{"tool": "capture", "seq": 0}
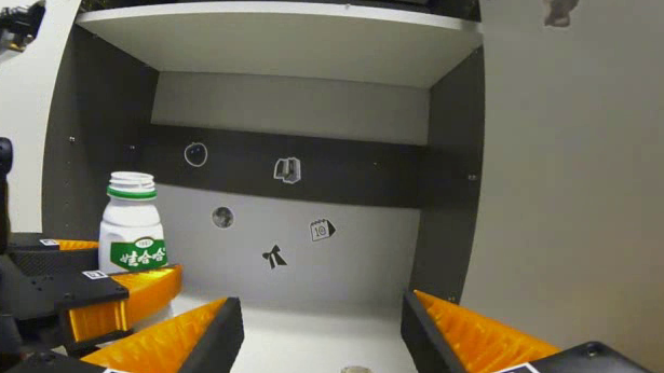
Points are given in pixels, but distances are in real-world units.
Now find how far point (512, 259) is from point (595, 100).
14.6 cm.
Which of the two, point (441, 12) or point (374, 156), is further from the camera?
Point (374, 156).
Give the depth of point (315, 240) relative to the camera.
57.0 cm.
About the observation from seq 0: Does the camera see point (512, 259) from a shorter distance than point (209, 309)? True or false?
False.
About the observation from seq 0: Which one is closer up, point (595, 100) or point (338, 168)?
Point (595, 100).
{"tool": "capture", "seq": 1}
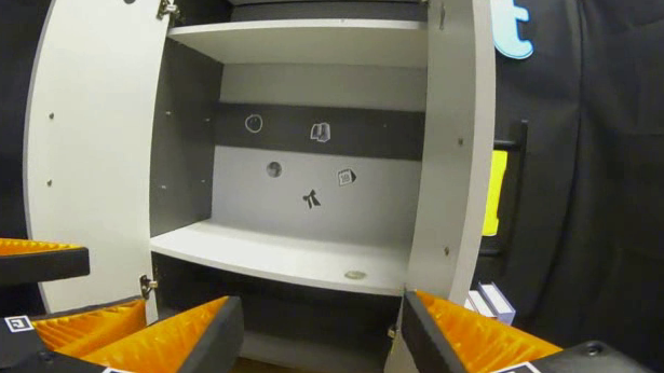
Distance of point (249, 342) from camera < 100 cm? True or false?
True.
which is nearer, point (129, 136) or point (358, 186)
Point (129, 136).
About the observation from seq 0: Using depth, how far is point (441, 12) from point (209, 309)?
52.3 cm.
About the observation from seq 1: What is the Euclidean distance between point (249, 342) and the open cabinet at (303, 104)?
61.3 cm.
